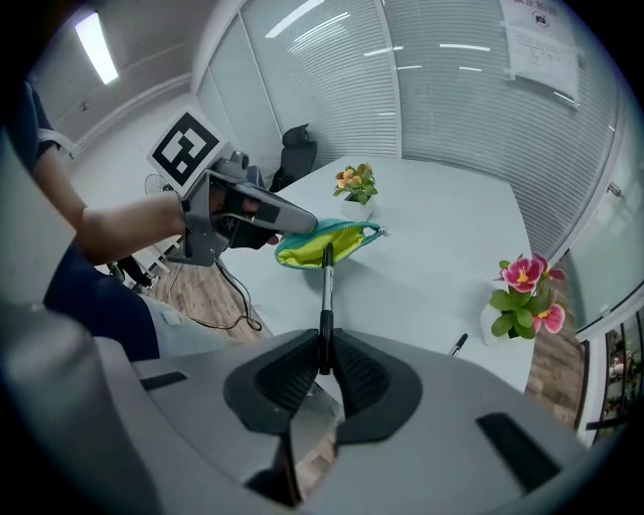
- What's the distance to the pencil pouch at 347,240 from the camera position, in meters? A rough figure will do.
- 0.20 m
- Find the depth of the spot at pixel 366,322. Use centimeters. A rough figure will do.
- 24 cm
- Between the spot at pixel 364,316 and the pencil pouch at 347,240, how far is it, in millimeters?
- 137 mm
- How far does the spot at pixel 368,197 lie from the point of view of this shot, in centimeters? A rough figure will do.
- 36 cm
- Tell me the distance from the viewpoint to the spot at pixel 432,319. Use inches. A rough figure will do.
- 8 in
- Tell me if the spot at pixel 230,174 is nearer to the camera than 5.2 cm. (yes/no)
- No
